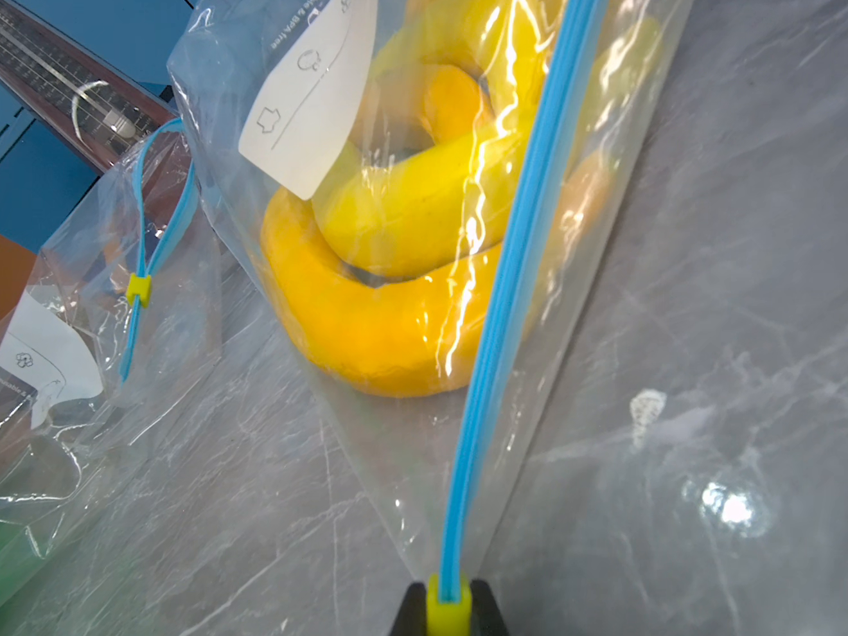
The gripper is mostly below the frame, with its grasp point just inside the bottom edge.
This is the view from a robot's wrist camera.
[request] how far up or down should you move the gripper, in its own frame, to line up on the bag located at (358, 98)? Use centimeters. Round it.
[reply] 10 up
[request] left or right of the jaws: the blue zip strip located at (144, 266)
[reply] left
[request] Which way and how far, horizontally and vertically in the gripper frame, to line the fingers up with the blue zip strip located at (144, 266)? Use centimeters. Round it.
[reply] 16 to the left, 3 up
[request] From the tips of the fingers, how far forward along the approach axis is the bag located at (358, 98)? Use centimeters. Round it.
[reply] 10
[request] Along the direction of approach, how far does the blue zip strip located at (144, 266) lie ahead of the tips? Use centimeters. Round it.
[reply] 15
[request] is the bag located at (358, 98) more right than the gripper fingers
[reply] No
